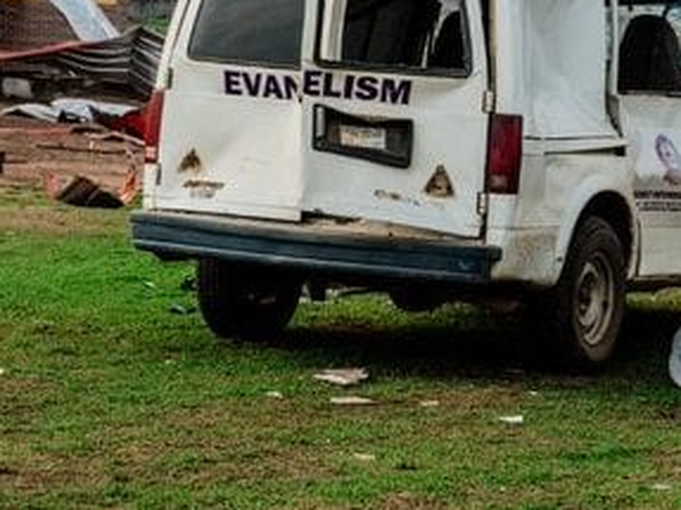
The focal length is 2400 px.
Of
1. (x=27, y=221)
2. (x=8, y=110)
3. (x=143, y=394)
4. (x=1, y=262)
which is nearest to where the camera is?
(x=143, y=394)

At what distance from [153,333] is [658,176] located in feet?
8.77

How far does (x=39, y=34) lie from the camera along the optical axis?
38.5m

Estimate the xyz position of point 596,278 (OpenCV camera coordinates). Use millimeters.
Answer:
(1235, 115, 11518)

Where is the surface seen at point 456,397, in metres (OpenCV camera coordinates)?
(0.51, 0.63, 10.59)

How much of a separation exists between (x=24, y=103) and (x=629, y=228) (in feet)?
76.2

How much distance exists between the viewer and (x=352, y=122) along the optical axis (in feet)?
35.9

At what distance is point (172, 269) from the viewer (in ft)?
49.1

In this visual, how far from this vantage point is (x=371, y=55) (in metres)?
11.1

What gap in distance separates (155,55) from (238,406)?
1045 inches

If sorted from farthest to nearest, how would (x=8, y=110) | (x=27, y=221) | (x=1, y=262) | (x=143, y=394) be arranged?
(x=8, y=110), (x=27, y=221), (x=1, y=262), (x=143, y=394)

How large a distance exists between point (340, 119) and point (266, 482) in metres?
2.93

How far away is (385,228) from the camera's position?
429 inches

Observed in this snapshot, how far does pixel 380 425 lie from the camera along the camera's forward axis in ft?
32.0

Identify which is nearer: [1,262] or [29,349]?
[29,349]

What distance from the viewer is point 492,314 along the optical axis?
13.6m

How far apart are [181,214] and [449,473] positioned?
10.2ft

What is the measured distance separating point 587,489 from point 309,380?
263 centimetres

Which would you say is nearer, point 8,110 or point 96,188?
point 96,188

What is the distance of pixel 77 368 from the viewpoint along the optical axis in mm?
10887

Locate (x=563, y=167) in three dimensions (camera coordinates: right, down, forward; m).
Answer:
(1.03, -0.41, 11.07)

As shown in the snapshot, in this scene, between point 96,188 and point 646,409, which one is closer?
point 646,409

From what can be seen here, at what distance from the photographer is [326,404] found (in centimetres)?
1026
